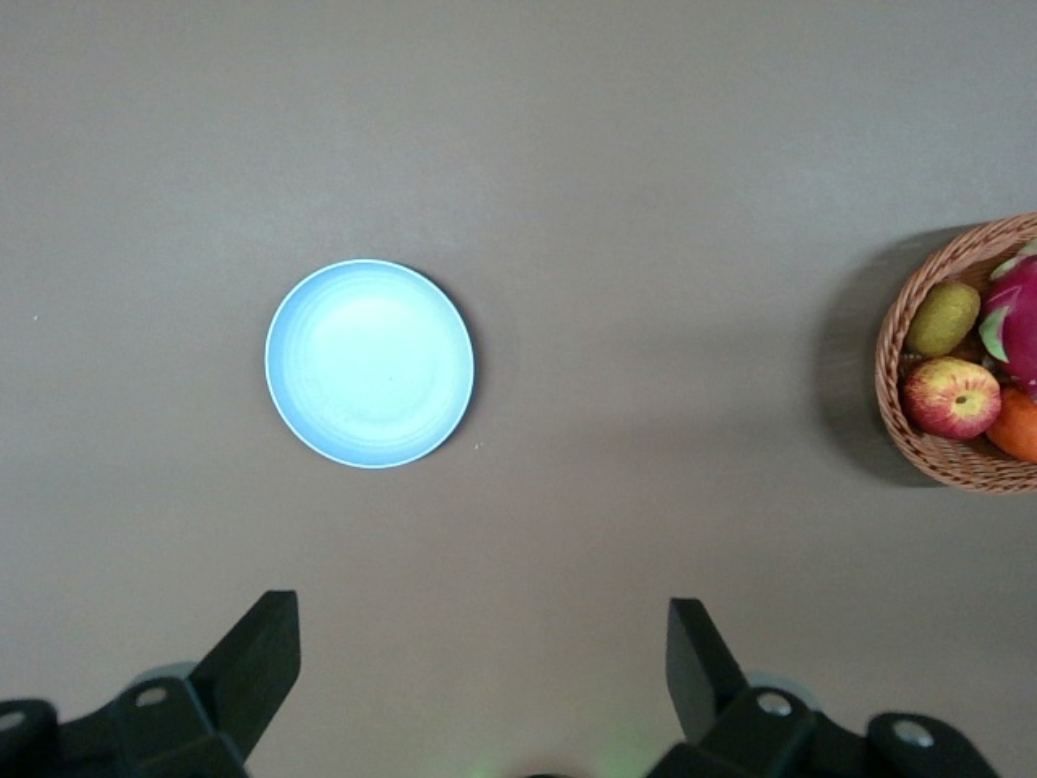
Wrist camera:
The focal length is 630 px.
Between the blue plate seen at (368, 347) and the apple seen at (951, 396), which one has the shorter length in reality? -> The apple
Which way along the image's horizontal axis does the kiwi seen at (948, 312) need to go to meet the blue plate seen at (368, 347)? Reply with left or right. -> Left
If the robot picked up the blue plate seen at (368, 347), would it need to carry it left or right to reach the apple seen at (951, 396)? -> Right
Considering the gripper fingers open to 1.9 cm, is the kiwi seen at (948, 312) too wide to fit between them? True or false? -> True
